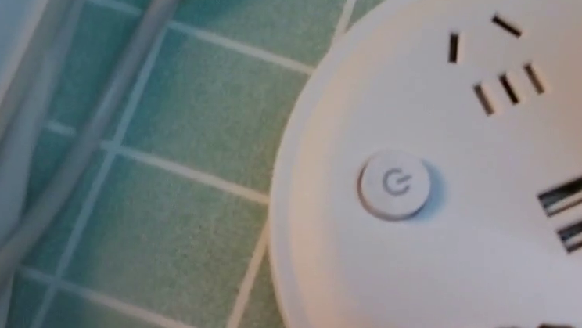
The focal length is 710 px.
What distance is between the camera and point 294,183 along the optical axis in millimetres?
160

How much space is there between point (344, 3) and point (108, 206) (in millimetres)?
87

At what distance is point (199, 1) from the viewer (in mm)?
203

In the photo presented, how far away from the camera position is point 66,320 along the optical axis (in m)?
0.18

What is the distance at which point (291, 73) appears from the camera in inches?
7.75

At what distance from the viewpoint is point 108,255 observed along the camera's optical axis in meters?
0.18

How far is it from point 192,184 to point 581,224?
9.4 centimetres

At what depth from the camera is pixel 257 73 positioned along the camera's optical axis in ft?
0.65

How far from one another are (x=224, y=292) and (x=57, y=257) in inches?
1.75

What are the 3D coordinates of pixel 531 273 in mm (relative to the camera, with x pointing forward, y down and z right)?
(152, 23, 51)

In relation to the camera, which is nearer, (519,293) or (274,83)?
(519,293)

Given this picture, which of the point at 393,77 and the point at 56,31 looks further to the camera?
the point at 56,31

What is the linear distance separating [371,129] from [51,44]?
8.9cm

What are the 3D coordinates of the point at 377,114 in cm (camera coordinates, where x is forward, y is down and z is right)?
(16.2, -1.1, 1.9)

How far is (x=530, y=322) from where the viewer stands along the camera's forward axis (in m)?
0.15

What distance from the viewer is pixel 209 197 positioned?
187mm

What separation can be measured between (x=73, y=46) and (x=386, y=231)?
0.340ft

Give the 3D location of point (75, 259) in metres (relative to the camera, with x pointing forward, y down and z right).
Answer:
(0.181, 0.025, -0.056)

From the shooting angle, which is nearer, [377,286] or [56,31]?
[377,286]

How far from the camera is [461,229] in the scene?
0.15 m
